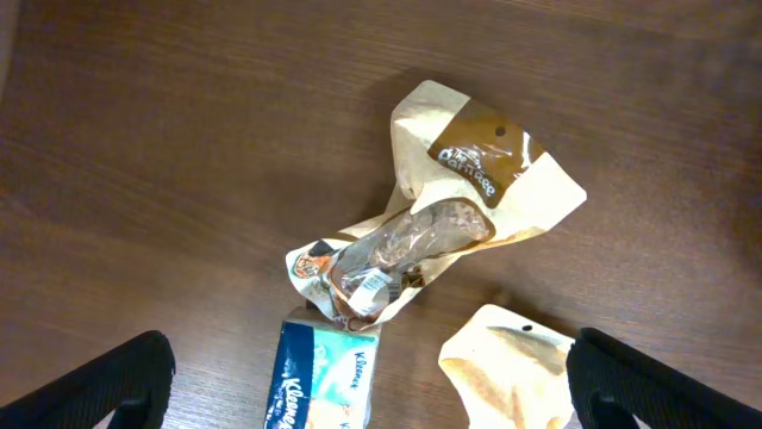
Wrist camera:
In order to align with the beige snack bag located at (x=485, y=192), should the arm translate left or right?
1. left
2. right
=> 2
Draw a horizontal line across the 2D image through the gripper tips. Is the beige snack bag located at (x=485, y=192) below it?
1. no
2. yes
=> 1
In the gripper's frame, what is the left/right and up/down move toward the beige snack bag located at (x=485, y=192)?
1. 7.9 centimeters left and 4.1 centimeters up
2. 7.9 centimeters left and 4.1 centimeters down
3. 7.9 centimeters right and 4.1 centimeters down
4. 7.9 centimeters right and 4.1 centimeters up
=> 3
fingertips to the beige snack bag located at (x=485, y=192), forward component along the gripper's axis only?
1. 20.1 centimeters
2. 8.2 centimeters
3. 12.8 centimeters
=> 1
